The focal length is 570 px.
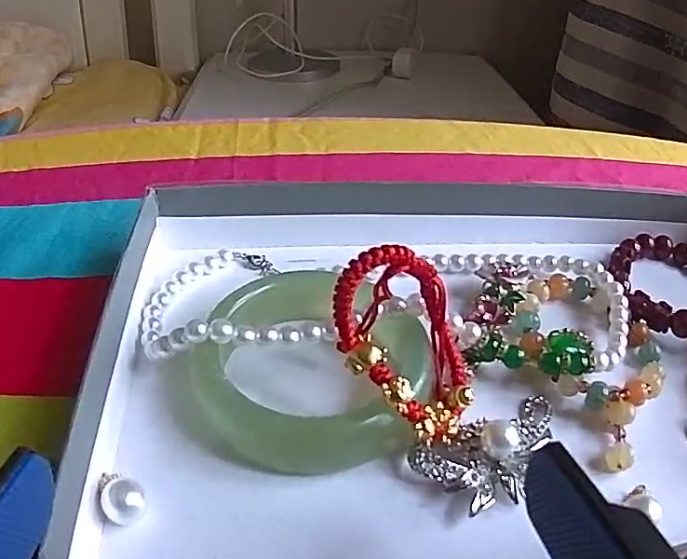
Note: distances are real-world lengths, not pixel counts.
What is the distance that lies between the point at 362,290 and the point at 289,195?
2.54 inches

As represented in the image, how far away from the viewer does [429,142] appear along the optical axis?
351mm

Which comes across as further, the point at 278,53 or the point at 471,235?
the point at 278,53

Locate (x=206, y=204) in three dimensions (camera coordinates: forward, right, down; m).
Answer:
(0.239, -0.058, -0.032)

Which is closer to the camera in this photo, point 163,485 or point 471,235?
point 163,485

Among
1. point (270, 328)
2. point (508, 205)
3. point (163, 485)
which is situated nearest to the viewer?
point (163, 485)

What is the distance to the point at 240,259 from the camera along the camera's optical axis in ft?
0.784

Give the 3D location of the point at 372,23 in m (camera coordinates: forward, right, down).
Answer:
(0.958, 0.059, -0.456)

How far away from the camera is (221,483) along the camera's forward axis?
159 millimetres

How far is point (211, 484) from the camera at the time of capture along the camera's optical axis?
0.519 ft

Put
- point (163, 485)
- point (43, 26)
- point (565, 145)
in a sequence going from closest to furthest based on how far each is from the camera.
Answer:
point (163, 485)
point (565, 145)
point (43, 26)

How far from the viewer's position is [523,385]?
0.639ft

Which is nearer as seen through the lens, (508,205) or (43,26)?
(508,205)

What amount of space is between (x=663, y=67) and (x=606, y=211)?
1.874ft

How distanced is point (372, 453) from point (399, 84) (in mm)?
764

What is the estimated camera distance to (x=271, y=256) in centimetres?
24.3

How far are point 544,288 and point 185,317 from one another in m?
0.143

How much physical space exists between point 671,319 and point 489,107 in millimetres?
652

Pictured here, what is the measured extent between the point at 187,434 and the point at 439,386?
0.082 metres

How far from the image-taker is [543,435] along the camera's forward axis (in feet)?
0.568

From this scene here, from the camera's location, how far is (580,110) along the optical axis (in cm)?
74.4

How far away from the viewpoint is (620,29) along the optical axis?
66.6cm

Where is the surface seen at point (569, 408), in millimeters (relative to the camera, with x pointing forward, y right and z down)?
(187, 80, 44)
